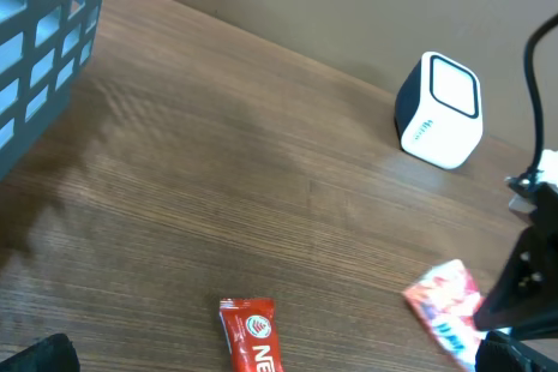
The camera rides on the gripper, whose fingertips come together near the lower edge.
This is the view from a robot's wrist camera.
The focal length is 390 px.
Camera-to-red Nescafe stick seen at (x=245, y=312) range? No need to be exact.
22cm.

sideways move needed to align with the red Nescafe stick? No need to be exact.
2cm left.

